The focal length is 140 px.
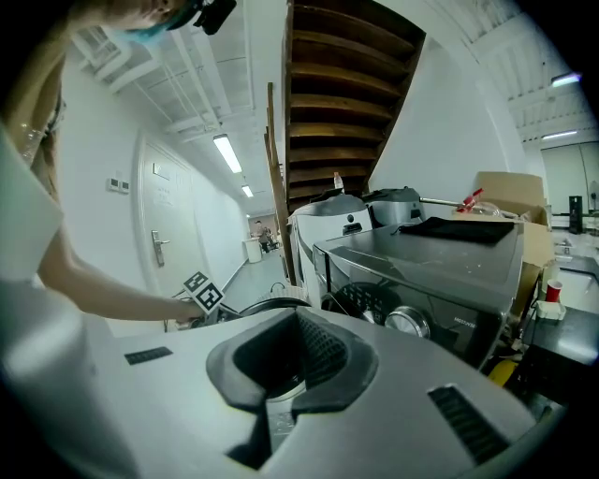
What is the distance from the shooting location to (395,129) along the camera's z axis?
1.164m

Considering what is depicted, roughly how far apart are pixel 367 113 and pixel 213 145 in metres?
2.395

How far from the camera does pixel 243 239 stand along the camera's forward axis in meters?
4.285

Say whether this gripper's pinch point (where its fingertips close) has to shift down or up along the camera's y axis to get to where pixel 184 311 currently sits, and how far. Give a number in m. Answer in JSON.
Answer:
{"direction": "down", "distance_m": 0.122}

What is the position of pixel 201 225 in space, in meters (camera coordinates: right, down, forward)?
(-1.504, -0.187, 1.968)

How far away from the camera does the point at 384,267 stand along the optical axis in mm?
215

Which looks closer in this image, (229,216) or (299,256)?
(299,256)

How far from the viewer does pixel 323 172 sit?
1.672 meters

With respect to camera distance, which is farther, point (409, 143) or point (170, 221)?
point (170, 221)

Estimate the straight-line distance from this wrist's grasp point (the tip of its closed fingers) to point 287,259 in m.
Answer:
1.834

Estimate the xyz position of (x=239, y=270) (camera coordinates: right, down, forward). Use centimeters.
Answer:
(-145.8, 82.0, 332.4)

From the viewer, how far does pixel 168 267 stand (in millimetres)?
1094

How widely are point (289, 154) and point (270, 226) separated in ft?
10.457

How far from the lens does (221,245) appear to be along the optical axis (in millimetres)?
2622

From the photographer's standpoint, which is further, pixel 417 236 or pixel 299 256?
pixel 299 256

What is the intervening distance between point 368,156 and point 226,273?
3.026m

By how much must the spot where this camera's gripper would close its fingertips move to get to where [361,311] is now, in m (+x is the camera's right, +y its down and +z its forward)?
(0.134, 0.093, 0.143)

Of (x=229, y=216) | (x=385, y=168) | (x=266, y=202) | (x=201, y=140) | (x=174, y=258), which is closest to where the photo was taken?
(x=174, y=258)

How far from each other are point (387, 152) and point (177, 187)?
103.52 inches

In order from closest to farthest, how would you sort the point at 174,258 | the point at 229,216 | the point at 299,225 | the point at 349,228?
the point at 349,228, the point at 299,225, the point at 174,258, the point at 229,216

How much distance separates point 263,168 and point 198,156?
5.253ft

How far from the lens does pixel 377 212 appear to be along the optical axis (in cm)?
118.8

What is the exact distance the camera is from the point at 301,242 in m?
1.042

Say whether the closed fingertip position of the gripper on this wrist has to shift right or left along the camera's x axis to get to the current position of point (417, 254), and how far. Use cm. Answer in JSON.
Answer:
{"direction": "right", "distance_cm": 23.5}

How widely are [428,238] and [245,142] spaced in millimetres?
2797

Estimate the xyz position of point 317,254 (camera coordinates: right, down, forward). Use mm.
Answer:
(73, 59, 514)

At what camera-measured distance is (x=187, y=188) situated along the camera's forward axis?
1654 millimetres
